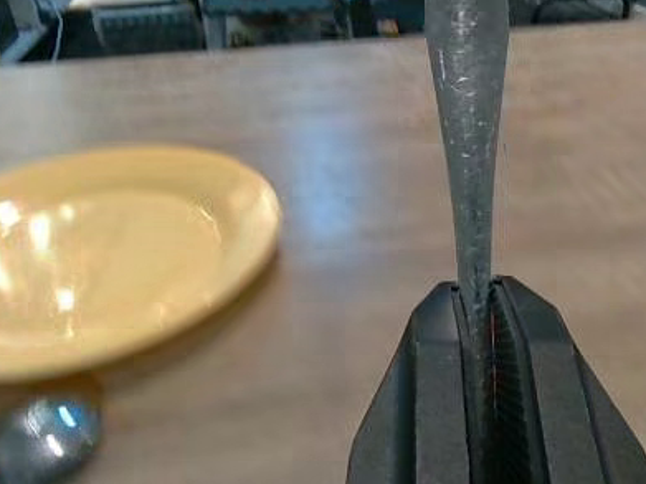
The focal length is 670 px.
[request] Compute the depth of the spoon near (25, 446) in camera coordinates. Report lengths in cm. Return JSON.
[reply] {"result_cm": 24.6}
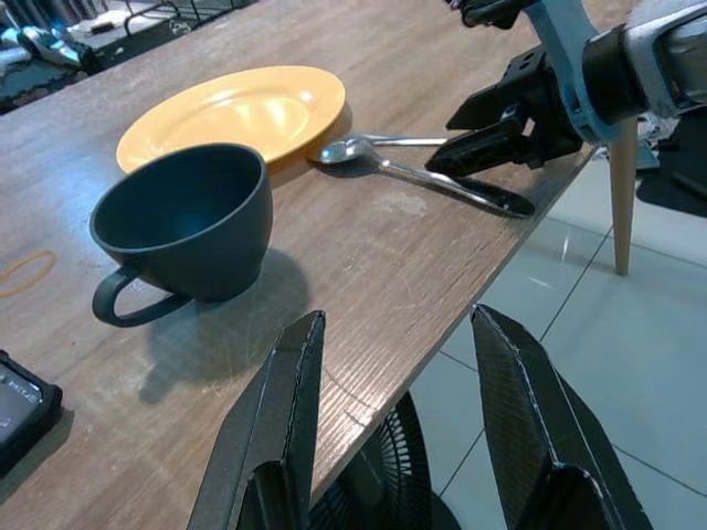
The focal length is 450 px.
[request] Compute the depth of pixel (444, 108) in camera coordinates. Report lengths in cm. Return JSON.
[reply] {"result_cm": 38.1}
